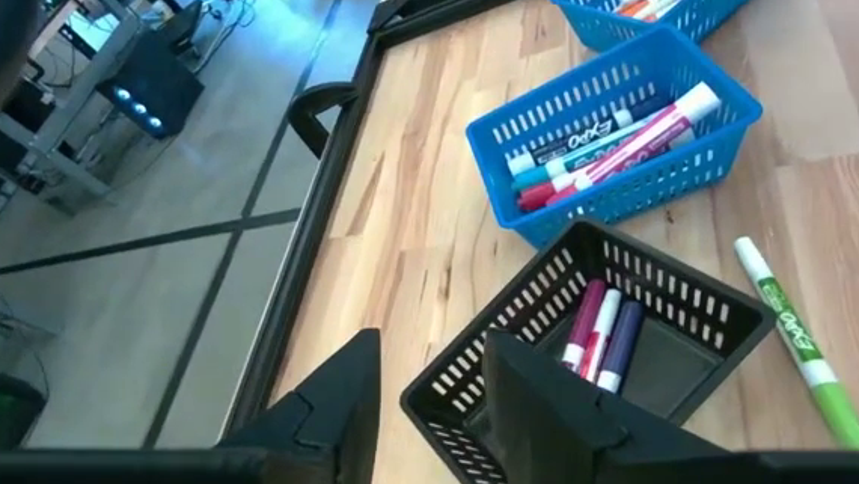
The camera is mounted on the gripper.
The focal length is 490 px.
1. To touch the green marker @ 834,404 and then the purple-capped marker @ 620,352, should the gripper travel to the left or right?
Left
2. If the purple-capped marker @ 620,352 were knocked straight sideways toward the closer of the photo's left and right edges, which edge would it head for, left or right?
Right
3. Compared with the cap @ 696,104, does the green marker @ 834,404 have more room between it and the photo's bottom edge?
No
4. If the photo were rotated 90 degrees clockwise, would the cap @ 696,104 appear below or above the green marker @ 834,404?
Above
